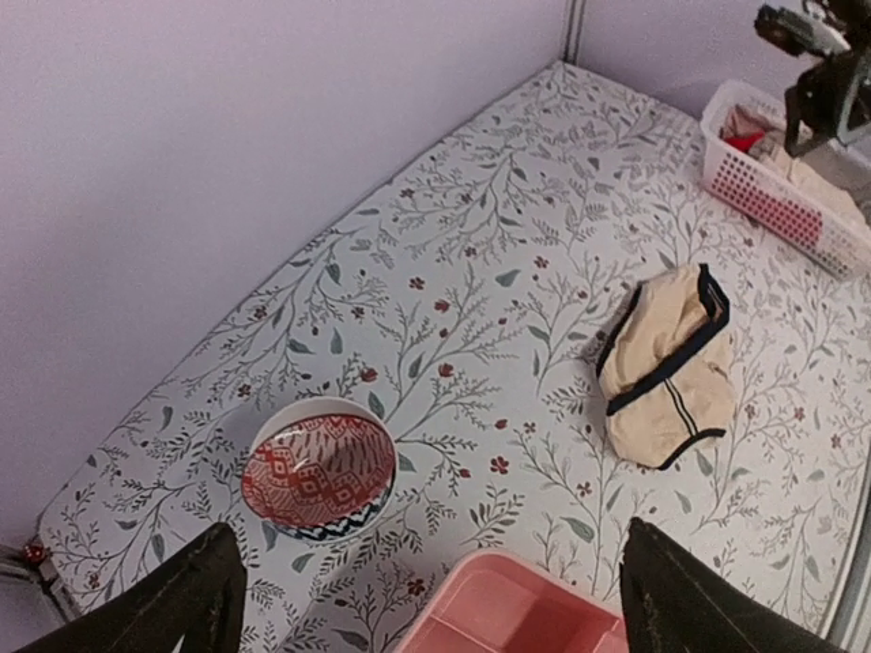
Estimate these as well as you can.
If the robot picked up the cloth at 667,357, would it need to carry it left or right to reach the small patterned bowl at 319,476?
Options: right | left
left

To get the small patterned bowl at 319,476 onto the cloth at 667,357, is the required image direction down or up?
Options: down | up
up

